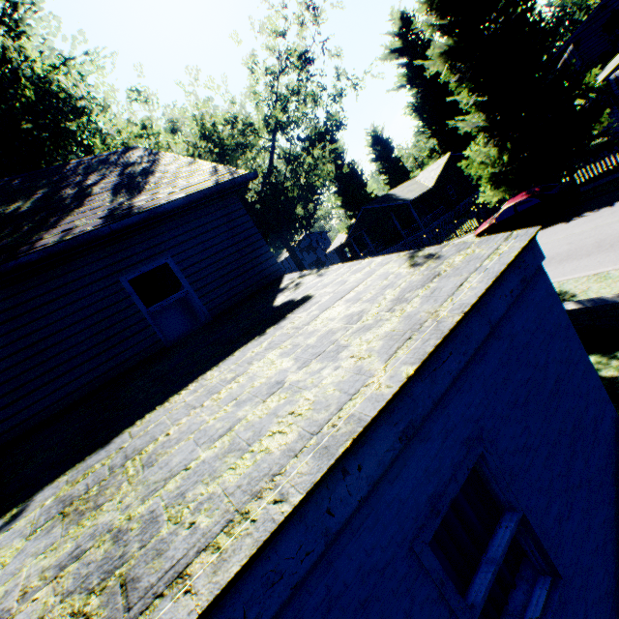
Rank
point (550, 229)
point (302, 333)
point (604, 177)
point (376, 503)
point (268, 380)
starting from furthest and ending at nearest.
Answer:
point (604, 177), point (550, 229), point (302, 333), point (268, 380), point (376, 503)

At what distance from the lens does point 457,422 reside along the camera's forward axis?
2.36 meters

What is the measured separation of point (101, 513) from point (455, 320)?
9.39 feet

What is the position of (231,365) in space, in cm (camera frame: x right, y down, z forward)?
(-90, 65, 359)

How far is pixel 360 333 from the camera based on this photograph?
2.86m

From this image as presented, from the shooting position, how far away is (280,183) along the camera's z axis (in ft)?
52.2

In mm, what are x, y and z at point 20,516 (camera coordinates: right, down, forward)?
(-2401, 1726, 2574)

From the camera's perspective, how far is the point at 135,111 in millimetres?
13305

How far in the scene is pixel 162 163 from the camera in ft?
28.9

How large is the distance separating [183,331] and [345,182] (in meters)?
36.3

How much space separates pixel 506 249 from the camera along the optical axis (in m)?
3.11

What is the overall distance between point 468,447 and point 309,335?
175 centimetres

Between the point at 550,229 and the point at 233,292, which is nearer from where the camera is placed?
the point at 233,292

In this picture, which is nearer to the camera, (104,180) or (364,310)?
(364,310)

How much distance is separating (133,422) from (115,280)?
11.5 feet

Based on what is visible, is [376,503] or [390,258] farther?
[390,258]

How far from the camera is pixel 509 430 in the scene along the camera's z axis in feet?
8.67

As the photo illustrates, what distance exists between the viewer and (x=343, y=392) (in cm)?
215

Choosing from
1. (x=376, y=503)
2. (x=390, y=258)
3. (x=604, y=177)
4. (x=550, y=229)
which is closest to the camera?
(x=376, y=503)

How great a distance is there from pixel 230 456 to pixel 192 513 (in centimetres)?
38

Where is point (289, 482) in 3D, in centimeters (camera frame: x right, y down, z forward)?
(-10, 91, 164)

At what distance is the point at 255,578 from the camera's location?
1444 millimetres

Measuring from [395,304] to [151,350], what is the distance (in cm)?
483
